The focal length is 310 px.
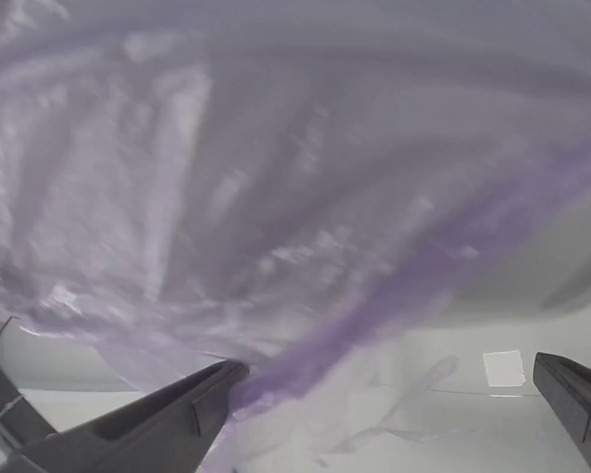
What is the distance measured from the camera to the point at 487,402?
1.196 feet

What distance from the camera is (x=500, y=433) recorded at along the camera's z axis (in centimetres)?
34.0

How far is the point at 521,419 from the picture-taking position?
0.310 m

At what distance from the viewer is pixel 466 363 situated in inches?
15.90

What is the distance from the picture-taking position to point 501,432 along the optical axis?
1.111 ft

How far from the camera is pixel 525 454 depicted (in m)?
0.297

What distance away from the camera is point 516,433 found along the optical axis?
31.6 centimetres

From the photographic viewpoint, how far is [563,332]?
0.866 feet
